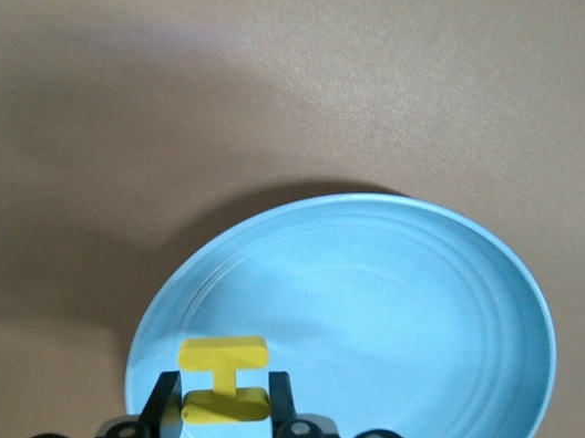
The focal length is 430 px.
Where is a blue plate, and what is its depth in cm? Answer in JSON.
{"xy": [407, 323], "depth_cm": 20.6}
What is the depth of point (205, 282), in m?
0.189
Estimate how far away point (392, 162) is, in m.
0.184
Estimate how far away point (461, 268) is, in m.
0.194
